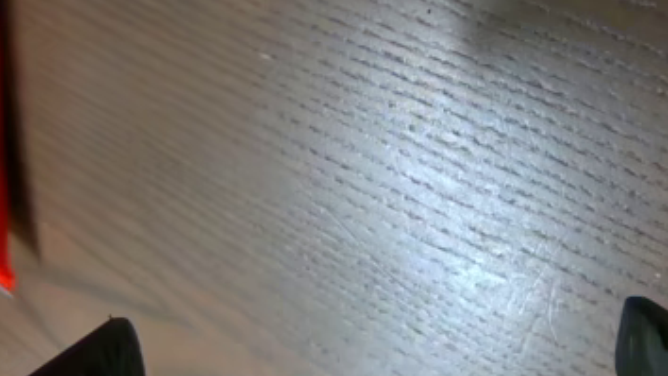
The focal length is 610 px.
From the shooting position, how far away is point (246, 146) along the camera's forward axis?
6.89 inches

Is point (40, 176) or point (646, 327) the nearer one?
point (646, 327)

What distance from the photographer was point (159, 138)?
0.626 feet

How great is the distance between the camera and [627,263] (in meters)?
0.14

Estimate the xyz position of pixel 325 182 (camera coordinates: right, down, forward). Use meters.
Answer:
(-0.002, -0.002, 0.167)

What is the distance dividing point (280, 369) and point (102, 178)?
8.8cm

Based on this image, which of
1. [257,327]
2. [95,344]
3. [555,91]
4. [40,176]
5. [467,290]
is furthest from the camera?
[40,176]

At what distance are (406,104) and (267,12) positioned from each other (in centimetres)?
4.3

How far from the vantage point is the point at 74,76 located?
197mm

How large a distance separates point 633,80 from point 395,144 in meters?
0.06

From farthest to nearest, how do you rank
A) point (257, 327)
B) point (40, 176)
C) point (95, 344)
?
point (40, 176), point (257, 327), point (95, 344)

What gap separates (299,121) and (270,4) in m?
0.03

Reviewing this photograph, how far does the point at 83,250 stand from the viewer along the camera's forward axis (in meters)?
0.24

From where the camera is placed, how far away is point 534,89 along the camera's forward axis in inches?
5.04

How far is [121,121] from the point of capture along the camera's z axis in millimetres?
195

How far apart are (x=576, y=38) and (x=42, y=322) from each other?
9.92 inches

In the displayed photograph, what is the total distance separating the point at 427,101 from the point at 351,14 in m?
0.03

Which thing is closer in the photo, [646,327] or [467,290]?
[646,327]

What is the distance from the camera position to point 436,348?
0.572ft

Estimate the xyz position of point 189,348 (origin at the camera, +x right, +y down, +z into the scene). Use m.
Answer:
(-0.052, 0.058, 0.232)

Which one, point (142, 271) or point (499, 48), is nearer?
point (499, 48)

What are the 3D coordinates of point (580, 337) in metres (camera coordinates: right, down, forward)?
(0.061, 0.036, 0.151)

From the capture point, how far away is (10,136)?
22.8 centimetres
